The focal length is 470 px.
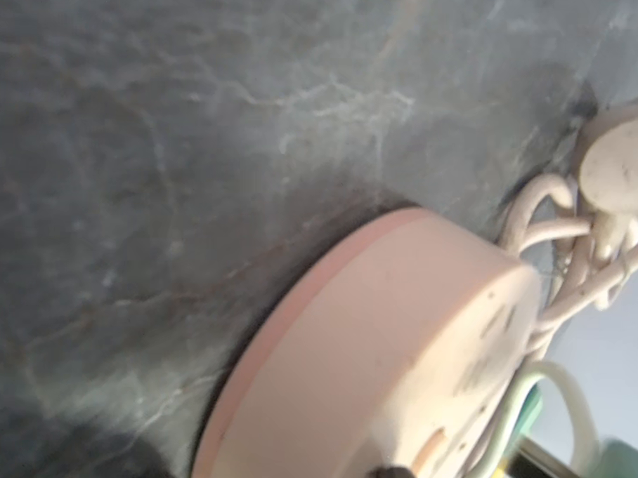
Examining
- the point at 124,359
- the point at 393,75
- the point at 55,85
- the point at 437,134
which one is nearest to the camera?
the point at 55,85

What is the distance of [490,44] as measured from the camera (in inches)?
4.59

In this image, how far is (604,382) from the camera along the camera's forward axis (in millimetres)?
527

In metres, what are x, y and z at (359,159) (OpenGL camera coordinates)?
(0.008, 0.015, -0.096)

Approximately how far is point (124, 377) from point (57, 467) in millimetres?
16

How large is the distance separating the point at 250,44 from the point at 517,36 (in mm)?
88

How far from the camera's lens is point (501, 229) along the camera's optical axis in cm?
18.5

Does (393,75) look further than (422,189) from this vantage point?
No

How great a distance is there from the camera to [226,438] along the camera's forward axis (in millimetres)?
92

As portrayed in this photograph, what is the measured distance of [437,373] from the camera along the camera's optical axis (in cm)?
9.5

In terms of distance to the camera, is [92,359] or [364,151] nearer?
[92,359]

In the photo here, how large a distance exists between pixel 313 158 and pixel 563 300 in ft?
0.566

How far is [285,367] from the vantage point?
9.0 cm

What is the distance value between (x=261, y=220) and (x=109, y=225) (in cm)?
2.8

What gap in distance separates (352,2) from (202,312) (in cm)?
5.4

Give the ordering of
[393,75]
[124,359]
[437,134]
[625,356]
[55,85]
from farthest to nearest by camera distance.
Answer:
[625,356] > [437,134] > [393,75] > [124,359] > [55,85]

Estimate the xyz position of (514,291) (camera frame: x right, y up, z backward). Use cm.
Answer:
(4.1, -1.0, -10.8)

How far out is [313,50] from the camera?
73 millimetres

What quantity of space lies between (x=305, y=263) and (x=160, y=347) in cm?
3.4

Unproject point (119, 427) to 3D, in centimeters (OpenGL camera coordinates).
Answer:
(-3.4, -3.0, -7.7)

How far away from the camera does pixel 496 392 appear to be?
138mm

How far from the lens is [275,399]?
0.292 feet

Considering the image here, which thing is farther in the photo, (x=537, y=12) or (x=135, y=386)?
(x=537, y=12)
